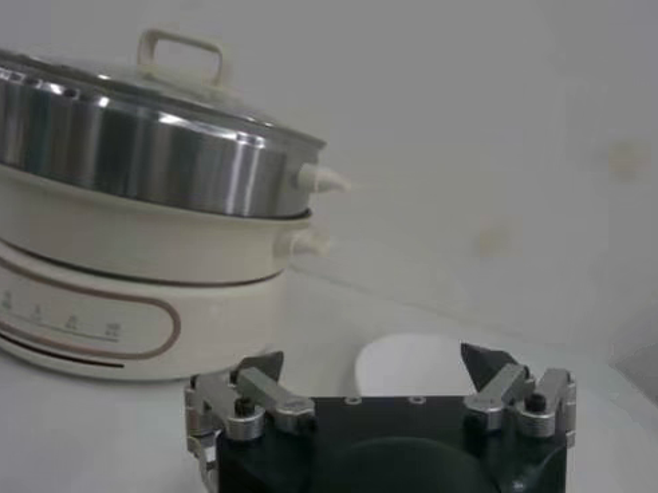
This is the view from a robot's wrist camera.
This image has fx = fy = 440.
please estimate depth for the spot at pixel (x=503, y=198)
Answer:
0.689 metres
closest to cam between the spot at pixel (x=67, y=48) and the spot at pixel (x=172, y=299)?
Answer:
the spot at pixel (x=172, y=299)
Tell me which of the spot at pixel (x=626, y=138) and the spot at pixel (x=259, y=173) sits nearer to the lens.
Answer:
the spot at pixel (x=259, y=173)
